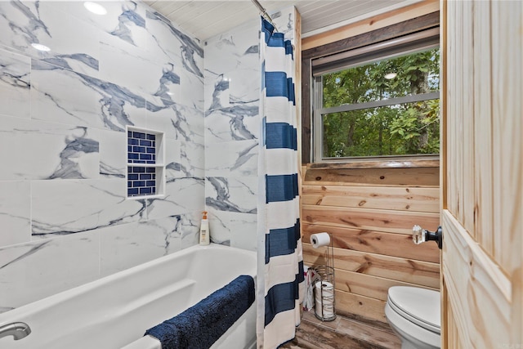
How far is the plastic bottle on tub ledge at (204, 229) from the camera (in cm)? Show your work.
Edge pixels: (204, 210), (204, 245)
True size ≈ 31.2 cm
Size in pixels = 245 - 210 = 35 px
Focal length ≈ 240 px
Depth = focal length × true size / size in pixels = 240 × 31.2 / 35 = 213.9 cm
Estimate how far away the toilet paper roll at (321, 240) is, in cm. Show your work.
Edge pixels: (310, 240), (330, 240)
True size ≈ 15.2 cm
Size in pixels = 330 - 310 = 20 px
Depth = focal length × true size / size in pixels = 240 × 15.2 / 20 = 182.4 cm
